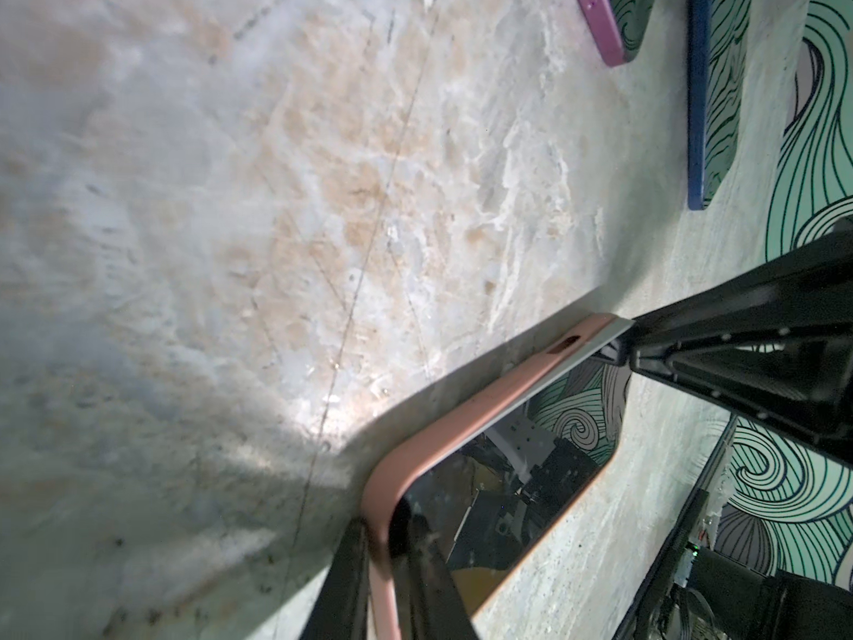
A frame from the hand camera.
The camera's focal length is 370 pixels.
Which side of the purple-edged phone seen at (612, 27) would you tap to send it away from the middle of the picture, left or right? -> left
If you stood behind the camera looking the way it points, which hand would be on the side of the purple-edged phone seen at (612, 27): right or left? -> right
